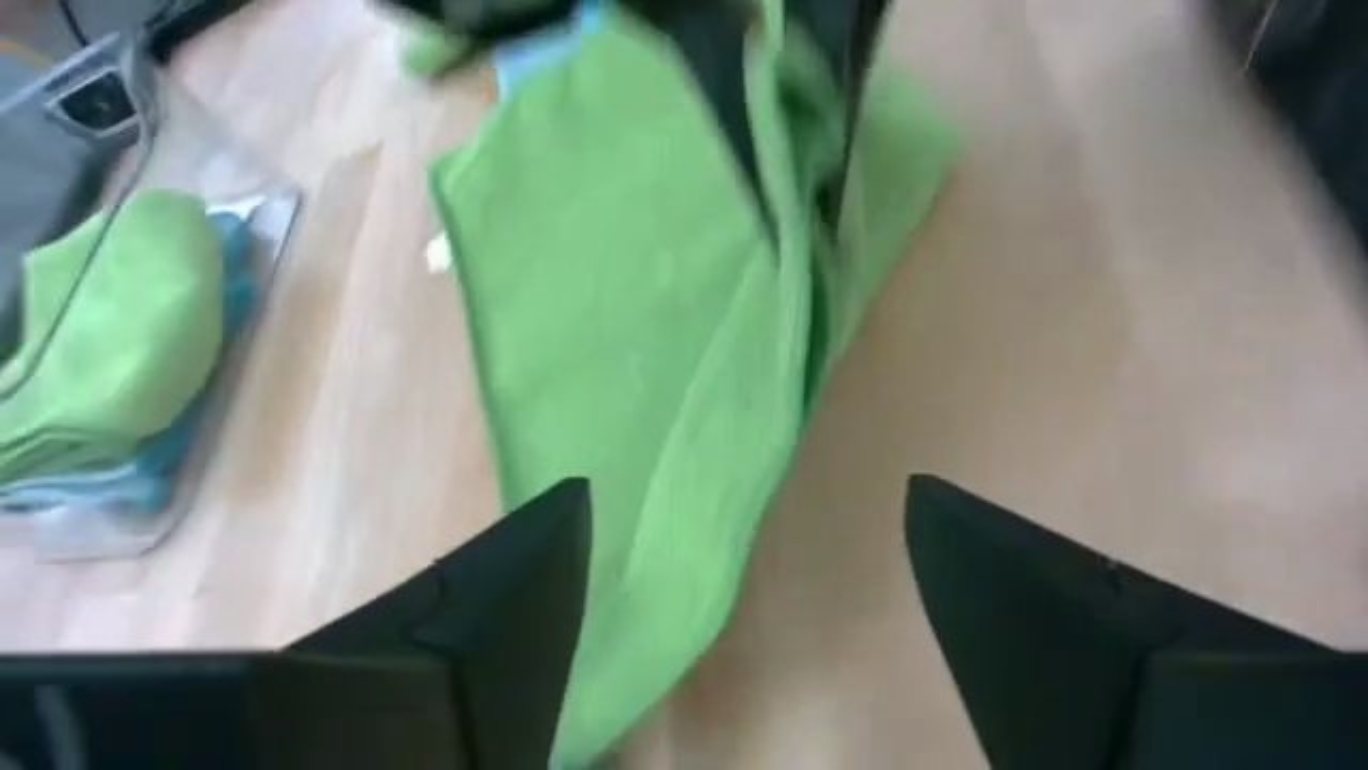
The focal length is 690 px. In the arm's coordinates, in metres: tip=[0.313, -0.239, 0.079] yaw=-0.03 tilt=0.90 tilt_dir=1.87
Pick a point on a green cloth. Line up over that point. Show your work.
Green cloth: pixel (107, 371)
Spot straight below the gripper: (858, 609)
Error right in the picture ≈ -0.340 m
Error up in the picture ≈ 0.131 m
Picture right, in the arm's axes = (cos(yaw), sin(yaw)) = (cos(-0.03), sin(-0.03)) = (1.000, -0.030)
Picture up, in the arm's axes = (-sin(yaw), cos(yaw)) = (0.030, 1.000)
Move = error right × picture right + error up × picture up = -0.340 × (1.000, -0.030) + 0.131 × (0.030, 1.000) = (-0.336, 0.141) m
New position = tip + move = (0.313, -0.239) + (-0.336, 0.141) = (-0.023, -0.098) m
Distance to move = √((-0.336)² + 0.141²) = 0.364 m
Already lined up (within 0.02 m)? 0.364 ≥ 0.02, so no
